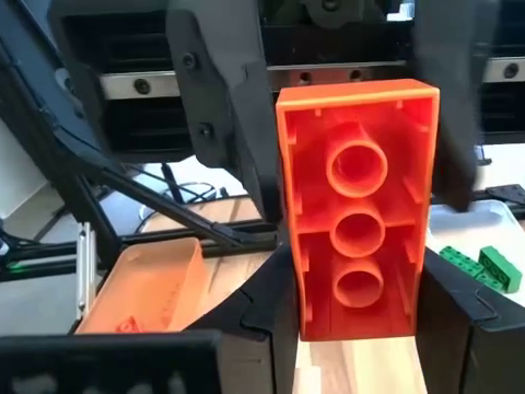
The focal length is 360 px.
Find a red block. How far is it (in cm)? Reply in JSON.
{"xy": [357, 127], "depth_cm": 7.7}
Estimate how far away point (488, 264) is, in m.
0.51
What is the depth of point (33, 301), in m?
1.84
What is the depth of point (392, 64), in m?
0.14
